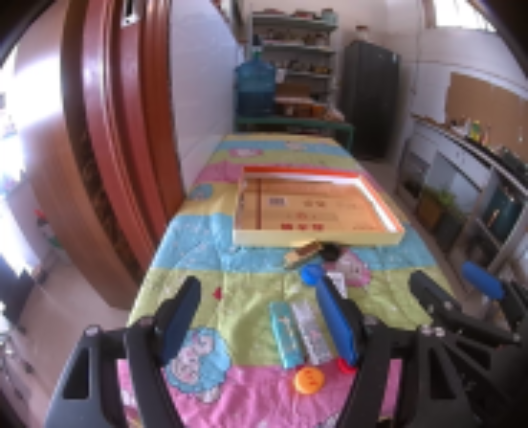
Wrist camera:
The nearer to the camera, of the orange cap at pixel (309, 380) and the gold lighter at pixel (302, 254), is the orange cap.
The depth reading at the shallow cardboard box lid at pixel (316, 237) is 11.6 inches.
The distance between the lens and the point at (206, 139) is 22.2 inches.
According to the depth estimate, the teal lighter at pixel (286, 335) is 7.6 inches from the camera.
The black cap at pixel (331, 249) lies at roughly 11.5 inches from the camera.
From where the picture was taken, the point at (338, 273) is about 10.2 inches away.
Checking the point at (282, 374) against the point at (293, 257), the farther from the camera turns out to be the point at (293, 257).
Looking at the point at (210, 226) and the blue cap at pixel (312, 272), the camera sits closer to the blue cap at pixel (312, 272).
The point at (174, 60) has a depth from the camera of 10.3 inches.
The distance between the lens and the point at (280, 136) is 32.1 inches.
